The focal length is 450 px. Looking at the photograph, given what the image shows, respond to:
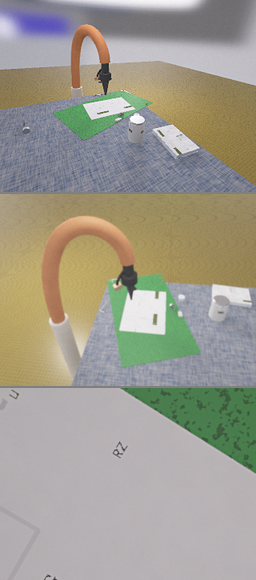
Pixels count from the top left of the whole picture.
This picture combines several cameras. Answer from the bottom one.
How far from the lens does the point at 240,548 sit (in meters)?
0.16

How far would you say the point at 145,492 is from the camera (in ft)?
0.52

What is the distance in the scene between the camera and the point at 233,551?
159 millimetres

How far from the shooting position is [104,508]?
16.1 cm

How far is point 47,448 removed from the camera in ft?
0.52

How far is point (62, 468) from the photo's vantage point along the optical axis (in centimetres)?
15.9

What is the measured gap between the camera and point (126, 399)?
0.15 metres
